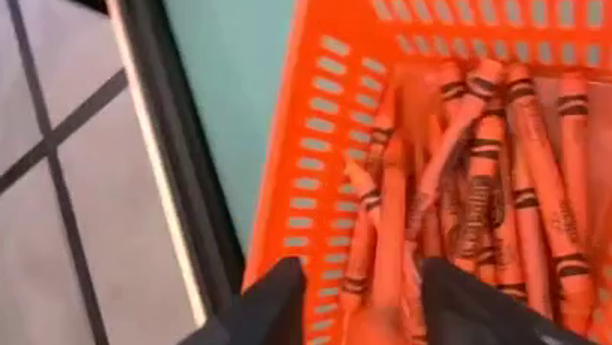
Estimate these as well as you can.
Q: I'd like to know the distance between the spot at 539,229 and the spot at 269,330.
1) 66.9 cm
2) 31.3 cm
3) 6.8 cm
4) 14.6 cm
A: 4
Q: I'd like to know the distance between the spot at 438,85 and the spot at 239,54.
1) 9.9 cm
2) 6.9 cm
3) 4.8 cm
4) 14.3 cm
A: 4
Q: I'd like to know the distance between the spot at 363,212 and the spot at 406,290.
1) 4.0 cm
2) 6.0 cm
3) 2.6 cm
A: 1
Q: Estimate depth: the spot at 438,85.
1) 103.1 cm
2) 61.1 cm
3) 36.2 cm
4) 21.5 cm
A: 4
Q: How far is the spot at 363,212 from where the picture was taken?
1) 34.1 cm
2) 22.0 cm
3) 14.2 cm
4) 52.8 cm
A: 2
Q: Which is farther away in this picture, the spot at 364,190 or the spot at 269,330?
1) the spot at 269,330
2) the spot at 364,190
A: 2
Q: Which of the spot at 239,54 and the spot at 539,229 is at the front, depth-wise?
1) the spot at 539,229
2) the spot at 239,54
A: 1
